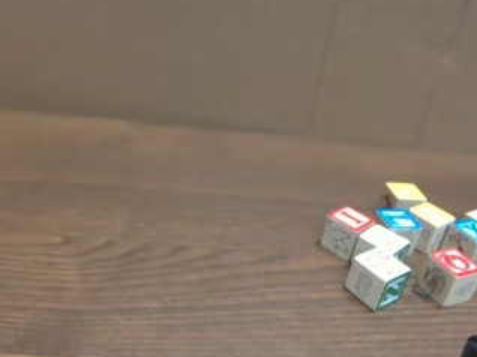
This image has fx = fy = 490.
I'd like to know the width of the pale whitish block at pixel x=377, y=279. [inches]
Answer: about 2 inches
